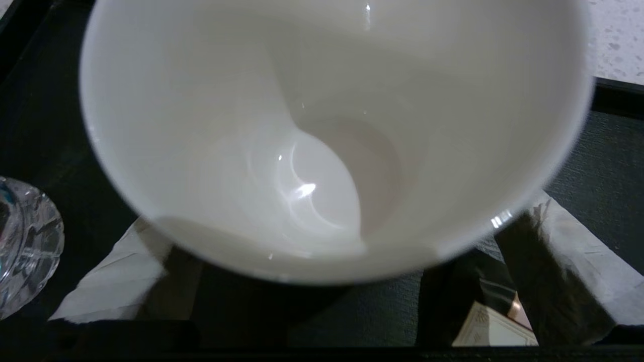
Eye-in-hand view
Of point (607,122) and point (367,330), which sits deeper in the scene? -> point (607,122)
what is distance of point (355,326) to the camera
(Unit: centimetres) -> 12.1 cm
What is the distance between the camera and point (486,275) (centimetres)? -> 12.1 cm
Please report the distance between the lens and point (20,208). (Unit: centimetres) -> 13.2 cm
